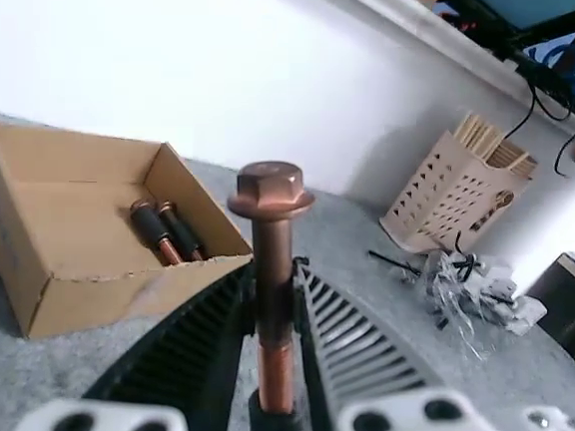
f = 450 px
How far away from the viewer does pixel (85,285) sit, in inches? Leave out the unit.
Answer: 9.6
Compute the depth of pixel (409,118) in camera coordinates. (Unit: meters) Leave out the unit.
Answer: 0.630
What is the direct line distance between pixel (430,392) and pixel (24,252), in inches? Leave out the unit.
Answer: 9.3
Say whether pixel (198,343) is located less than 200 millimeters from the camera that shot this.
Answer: yes
